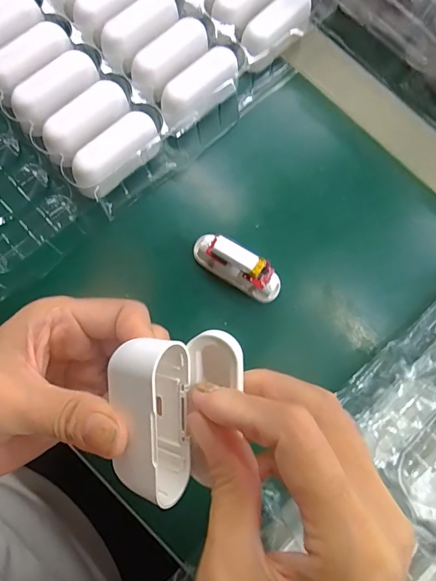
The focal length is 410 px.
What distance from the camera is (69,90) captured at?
0.882 feet

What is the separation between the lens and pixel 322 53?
0.321 metres

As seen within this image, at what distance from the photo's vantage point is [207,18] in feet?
0.949

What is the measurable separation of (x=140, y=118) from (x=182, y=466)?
209 millimetres

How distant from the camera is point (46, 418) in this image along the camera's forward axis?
6.33 inches

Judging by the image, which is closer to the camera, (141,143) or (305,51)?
(141,143)

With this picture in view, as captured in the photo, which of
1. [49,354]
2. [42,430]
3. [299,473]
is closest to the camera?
[299,473]

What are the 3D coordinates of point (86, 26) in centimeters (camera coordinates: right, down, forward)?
(-9.0, -18.0, 28.1)

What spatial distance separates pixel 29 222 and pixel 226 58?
0.170 meters

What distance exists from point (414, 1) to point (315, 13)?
74mm

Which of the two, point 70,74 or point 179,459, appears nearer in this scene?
point 179,459

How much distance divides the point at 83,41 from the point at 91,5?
0.085 ft

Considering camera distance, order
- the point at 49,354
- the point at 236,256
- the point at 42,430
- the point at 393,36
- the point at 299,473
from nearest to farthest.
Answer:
1. the point at 299,473
2. the point at 42,430
3. the point at 49,354
4. the point at 236,256
5. the point at 393,36

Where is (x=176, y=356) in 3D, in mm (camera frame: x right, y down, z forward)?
(-16, 26, 164)

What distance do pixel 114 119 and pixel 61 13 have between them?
0.296ft

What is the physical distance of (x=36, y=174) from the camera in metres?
0.280

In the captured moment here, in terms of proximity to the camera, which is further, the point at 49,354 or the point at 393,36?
the point at 393,36

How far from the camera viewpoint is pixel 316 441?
13.1cm

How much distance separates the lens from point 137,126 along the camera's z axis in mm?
263

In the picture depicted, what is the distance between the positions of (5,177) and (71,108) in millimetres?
65

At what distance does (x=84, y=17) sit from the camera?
0.920 ft

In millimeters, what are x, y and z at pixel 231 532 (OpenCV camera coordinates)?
(5, 84, 143)

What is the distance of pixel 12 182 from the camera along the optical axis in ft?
0.911
